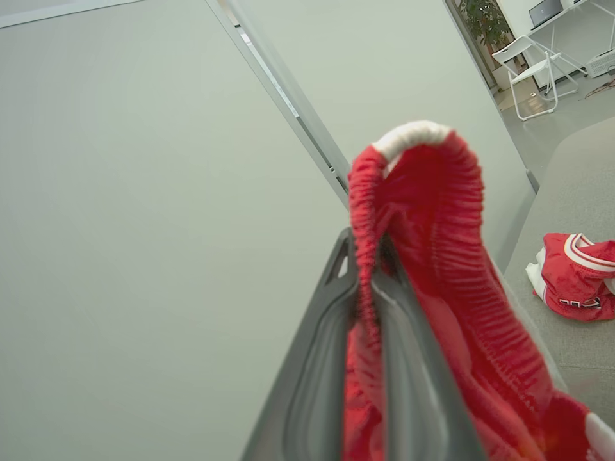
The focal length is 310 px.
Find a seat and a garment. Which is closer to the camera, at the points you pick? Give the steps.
Seat: at (523, 42), depth ≈ 265.4 cm
Garment: at (594, 279), depth ≈ 45.1 cm
Compare the depths: 45.1 < 265.4
Closer to the camera: garment
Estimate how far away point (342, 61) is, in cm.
86.1
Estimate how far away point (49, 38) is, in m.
0.46
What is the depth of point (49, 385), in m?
0.38
